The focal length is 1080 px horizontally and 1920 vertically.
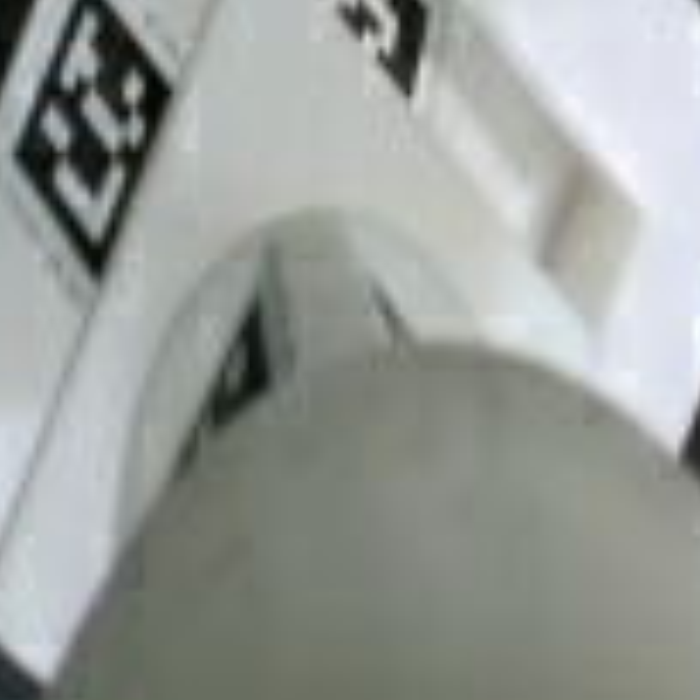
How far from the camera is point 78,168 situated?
0.168 meters

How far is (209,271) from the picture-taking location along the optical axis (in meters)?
0.127

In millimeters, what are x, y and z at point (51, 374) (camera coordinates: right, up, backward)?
(-46, -2, -168)

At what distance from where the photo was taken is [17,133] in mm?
171

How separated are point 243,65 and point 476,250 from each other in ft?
0.106

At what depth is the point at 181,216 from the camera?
0.416 feet

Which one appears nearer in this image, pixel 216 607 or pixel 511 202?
pixel 216 607

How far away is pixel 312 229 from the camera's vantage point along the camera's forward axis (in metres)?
0.118

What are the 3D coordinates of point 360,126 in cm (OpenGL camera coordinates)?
(0.1, 1.5, -13.0)

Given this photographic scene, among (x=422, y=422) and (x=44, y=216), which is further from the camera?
(x=44, y=216)

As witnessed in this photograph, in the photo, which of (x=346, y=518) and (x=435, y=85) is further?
(x=435, y=85)

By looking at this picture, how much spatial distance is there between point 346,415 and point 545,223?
13.5cm

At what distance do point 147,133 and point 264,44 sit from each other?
43 mm

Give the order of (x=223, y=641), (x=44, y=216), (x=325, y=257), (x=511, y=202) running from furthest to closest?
(x=511, y=202)
(x=44, y=216)
(x=325, y=257)
(x=223, y=641)

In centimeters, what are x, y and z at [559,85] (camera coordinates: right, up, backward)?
(3.3, 2.3, -16.8)

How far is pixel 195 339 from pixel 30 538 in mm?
25

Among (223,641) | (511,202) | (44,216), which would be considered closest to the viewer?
(223,641)

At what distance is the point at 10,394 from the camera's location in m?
0.171

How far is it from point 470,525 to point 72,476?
80 millimetres

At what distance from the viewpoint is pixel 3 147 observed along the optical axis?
0.564 feet

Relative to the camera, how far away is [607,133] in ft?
0.563

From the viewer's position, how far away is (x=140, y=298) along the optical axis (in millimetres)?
127
